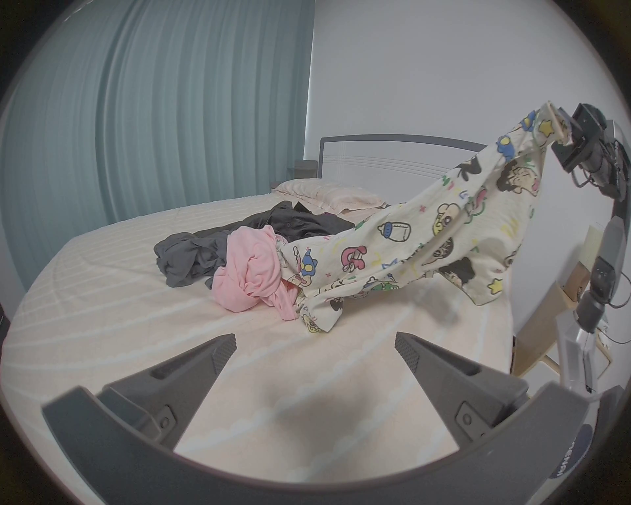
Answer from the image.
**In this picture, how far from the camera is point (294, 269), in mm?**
roughly 282 mm

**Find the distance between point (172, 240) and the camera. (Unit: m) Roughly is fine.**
roughly 0.32 m

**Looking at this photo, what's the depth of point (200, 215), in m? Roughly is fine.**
roughly 0.73 m

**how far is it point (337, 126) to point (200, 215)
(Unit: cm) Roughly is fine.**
roughly 117 cm

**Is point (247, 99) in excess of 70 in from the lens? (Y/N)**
N

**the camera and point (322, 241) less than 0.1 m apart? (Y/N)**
N

